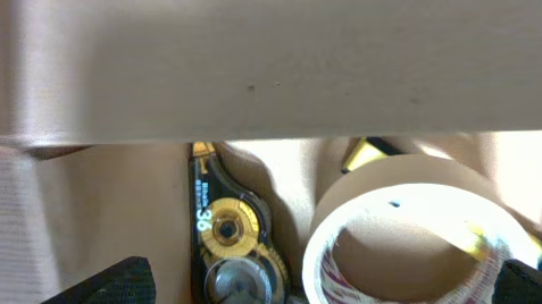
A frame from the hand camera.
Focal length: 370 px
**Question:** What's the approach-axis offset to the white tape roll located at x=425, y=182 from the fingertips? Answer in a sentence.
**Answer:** For the fingertips to be even with the white tape roll located at x=425, y=182, the arm must advance 4.8 centimeters.

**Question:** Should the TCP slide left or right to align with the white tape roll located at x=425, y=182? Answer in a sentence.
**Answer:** Measured against the claw, the white tape roll located at x=425, y=182 lies right.

